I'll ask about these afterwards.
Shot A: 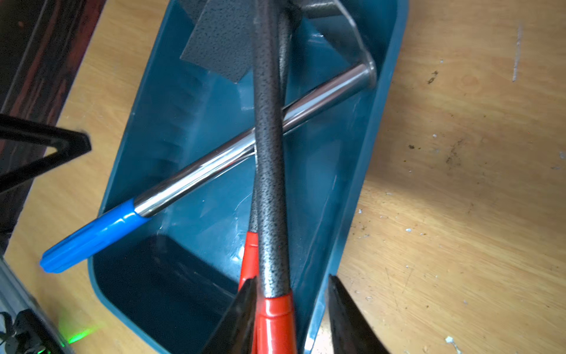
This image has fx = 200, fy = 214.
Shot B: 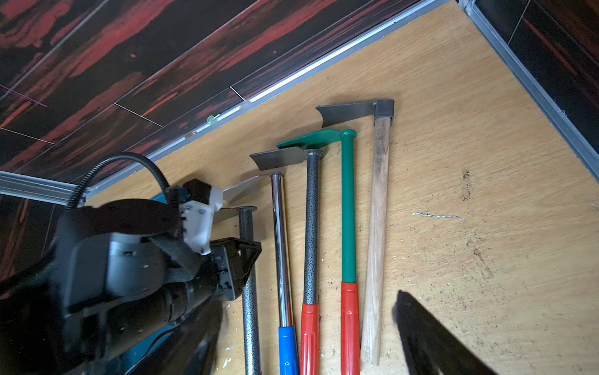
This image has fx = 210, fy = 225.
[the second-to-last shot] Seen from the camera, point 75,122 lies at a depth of 37.1 centimetres.
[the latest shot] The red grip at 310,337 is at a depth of 30.3 centimetres.
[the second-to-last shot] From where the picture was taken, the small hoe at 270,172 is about 13.7 centimetres away.
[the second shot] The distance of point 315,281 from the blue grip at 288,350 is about 9.8 centimetres.
